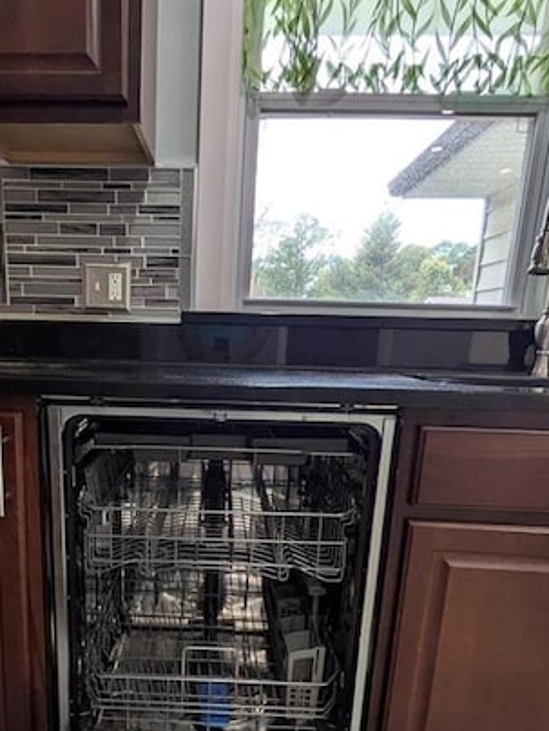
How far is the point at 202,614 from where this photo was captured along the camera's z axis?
4.05 feet

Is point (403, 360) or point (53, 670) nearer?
point (53, 670)

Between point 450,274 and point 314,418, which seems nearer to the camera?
point 314,418

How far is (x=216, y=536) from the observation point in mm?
1166

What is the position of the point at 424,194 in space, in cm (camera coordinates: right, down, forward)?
(37, -41, 184)

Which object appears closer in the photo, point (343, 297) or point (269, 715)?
point (269, 715)

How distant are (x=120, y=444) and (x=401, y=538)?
1.77 feet

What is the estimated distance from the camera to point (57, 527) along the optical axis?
1.07 meters

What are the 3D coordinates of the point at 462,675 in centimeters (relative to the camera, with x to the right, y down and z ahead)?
(36, 60, 116)

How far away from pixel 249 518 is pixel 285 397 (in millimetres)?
323

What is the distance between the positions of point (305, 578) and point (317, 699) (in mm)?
238

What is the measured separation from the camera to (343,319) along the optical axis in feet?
5.50

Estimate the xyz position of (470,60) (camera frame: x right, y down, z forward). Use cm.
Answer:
(44, -68, 173)

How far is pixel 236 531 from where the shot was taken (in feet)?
3.97

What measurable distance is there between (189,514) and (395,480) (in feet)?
1.30

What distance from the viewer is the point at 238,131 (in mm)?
1731

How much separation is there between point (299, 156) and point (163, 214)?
1.31 ft

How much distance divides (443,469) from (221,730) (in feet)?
1.97

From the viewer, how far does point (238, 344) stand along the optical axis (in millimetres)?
1648

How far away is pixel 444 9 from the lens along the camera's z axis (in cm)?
172

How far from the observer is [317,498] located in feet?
4.13
